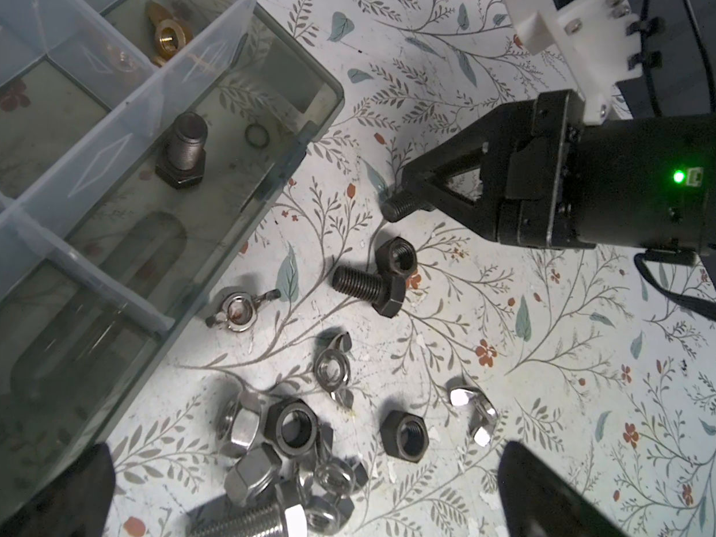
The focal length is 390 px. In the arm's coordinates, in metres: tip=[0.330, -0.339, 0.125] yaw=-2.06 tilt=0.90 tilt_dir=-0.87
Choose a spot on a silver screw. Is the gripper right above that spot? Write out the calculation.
Silver screw: pixel (242, 531)
Spot straight below the gripper: (216, 429)
Offset right in the picture ≈ 0.013 m
Offset up in the picture ≈ -0.037 m
Picture right, in the arm's axes = (cos(yaw), sin(yaw)) = (cos(-2.06), sin(-2.06)) = (-0.470, -0.883)
Picture up, in the arm's axes = (-sin(yaw), cos(yaw)) = (0.883, -0.470)
Move = offset right × picture right + offset up × picture up = 0.013 × (-0.470, -0.883) + (-0.037) × (0.883, -0.470) = (-0.039, 0.006) m
Goal = tip + move = (0.330, -0.339) + (-0.039, 0.006) = (0.291, -0.333) m
Length of the move = √((-0.039)² + 0.006²) = 0.039 m
Lined up (within 0.02 m)? 0.039 ≥ 0.02, so no
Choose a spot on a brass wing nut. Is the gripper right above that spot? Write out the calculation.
Brass wing nut: pixel (166, 31)
Spot straight below the gripper: (216, 429)
Offset right in the picture ≈ -0.044 m
Offset up in the picture ≈ 0.192 m
Picture right, in the arm's axes = (cos(yaw), sin(yaw)) = (cos(-2.06), sin(-2.06)) = (-0.470, -0.883)
Picture up, in the arm's axes = (-sin(yaw), cos(yaw)) = (0.883, -0.470)
Move = offset right × picture right + offset up × picture up = -0.044 × (-0.470, -0.883) + 0.192 × (0.883, -0.470) = (0.190, -0.051) m
Goal = tip + move = (0.330, -0.339) + (0.190, -0.051) = (0.520, -0.390) m
Length of the move = √(0.190² + (-0.051)²) = 0.197 m
Lined up (within 0.02 m)? 0.197 ≥ 0.02, so no
